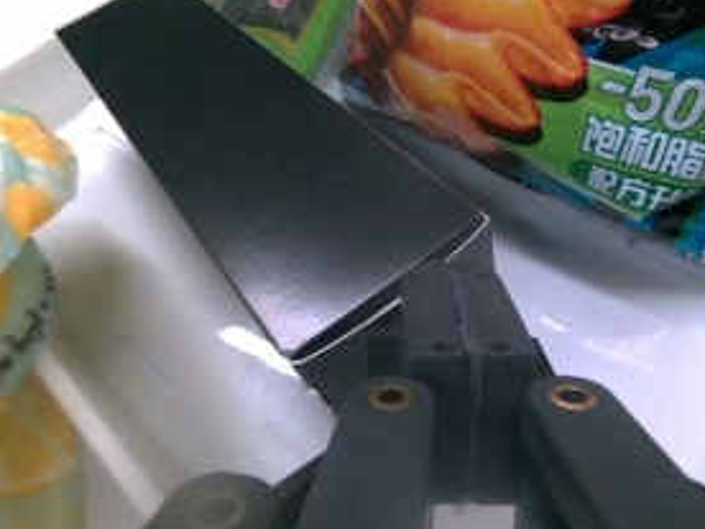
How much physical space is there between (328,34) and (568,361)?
159 millimetres

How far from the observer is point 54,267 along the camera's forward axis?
22.2cm

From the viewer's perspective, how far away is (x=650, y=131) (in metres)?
0.120

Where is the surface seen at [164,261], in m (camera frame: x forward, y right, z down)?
(0.207, -0.067, -0.001)

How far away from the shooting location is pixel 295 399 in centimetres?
16.0

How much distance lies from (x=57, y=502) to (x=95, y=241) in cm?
10.2

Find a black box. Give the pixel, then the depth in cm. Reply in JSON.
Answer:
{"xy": [269, 175], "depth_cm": 14.8}

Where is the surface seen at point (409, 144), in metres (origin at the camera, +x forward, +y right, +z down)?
(0.208, 0.022, -0.045)

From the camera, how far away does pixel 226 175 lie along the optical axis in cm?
15.5

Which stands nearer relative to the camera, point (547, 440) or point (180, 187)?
point (547, 440)

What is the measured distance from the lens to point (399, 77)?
166 mm

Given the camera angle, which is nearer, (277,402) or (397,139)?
(277,402)

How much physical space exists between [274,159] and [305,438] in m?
0.076

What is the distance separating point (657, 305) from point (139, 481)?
0.495 ft

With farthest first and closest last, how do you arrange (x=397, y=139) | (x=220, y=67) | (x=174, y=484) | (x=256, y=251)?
(x=397, y=139)
(x=220, y=67)
(x=174, y=484)
(x=256, y=251)

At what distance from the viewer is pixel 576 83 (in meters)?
0.122

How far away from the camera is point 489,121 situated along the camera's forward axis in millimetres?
144

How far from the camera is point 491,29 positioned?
13.3 cm
